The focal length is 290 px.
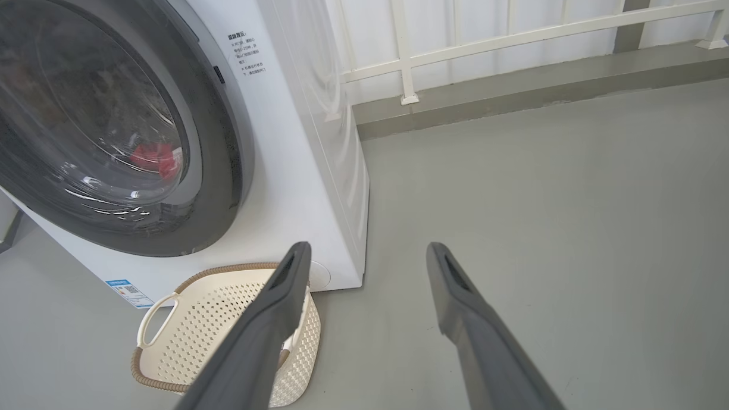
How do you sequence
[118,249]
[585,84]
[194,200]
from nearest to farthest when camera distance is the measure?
[194,200] < [118,249] < [585,84]

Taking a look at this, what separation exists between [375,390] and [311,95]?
18.54 inches

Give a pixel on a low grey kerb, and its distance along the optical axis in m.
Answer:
(544, 87), 1.024 m

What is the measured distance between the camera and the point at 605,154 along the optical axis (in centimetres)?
76.4

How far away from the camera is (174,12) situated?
11.45 inches

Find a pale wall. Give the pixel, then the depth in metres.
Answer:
[485,12], 1.055 metres

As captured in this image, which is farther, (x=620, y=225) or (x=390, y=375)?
(x=620, y=225)

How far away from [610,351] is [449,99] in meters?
0.94

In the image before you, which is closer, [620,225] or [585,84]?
[620,225]

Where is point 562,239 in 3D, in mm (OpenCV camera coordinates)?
(403, 71, 596)

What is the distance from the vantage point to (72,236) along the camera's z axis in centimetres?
54.5

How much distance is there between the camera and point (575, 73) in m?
1.06

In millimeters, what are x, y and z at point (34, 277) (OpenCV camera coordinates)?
(-1216, 268, 998)

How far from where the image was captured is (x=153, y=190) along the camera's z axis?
0.49 meters

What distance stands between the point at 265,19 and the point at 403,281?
0.51 m

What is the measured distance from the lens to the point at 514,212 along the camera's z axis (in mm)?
688

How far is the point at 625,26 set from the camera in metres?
1.08

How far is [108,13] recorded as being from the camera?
28.8 centimetres

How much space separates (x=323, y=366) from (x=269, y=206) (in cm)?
29.6
